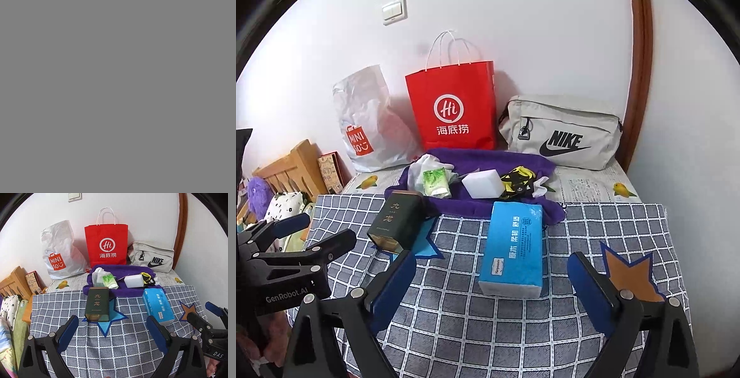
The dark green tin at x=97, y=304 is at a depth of 11.3 in.
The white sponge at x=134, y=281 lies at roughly 14.9 in from the camera.
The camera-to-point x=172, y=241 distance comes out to 21.0 in.
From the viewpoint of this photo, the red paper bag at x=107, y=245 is 17.1 in away.
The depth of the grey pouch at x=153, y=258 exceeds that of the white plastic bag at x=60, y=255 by 5.2 in.
